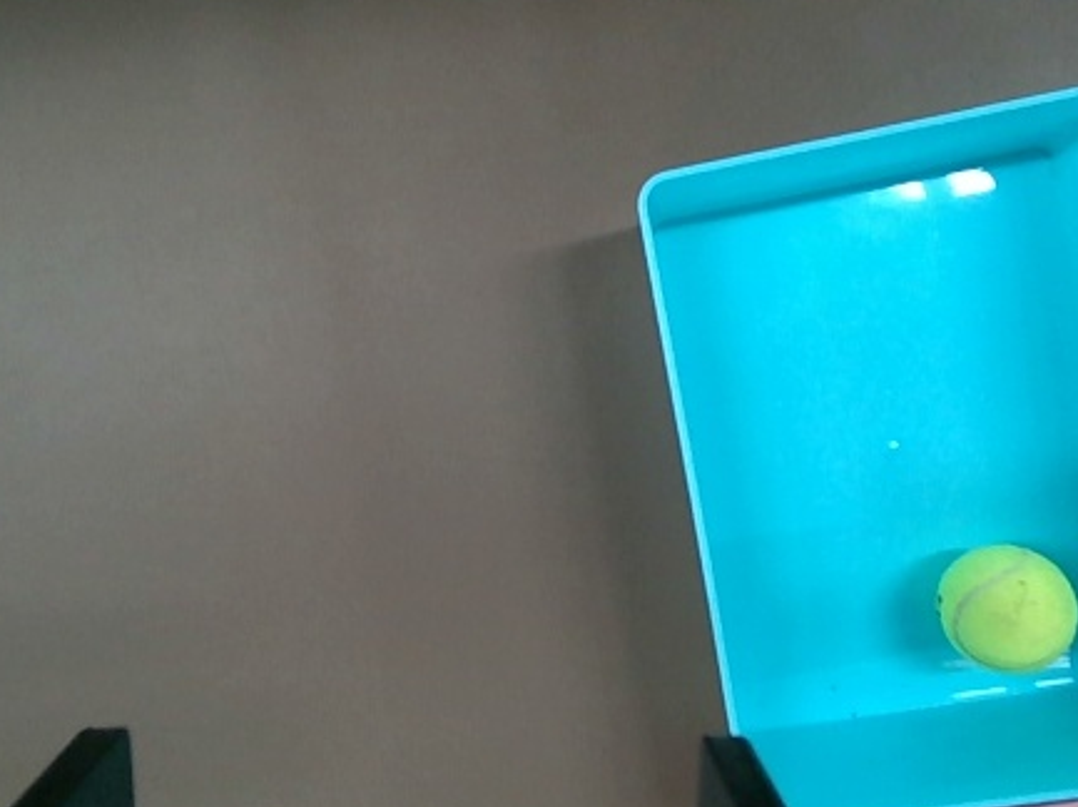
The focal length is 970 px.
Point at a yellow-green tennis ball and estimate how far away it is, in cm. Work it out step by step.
Location: (1007, 601)
Endpoints: (1009, 546), (1009, 671)
Apparent size = 671 - 546 = 125 px
True size ~ 6.3 cm
Distance from the camera = focal length * true size / apparent size = 970 * 6.3 / 125 = 48.9 cm
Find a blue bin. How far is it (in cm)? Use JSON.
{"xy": [939, 327], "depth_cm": 52.9}
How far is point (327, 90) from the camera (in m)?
0.557
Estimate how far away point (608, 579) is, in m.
0.557
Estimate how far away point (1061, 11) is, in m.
0.513
